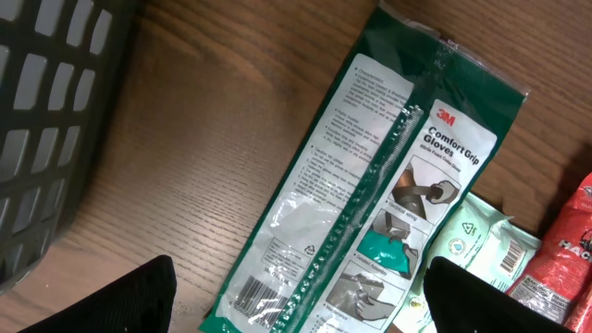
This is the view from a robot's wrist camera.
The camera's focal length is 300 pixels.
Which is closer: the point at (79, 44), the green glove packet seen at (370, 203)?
The point at (79, 44)
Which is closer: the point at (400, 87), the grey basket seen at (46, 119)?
The grey basket seen at (46, 119)
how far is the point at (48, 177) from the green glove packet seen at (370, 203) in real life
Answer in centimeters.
21.8 centimeters
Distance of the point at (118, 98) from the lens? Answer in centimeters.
23.1 centimeters
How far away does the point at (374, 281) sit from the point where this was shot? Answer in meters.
0.232 meters
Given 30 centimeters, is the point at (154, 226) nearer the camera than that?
Yes
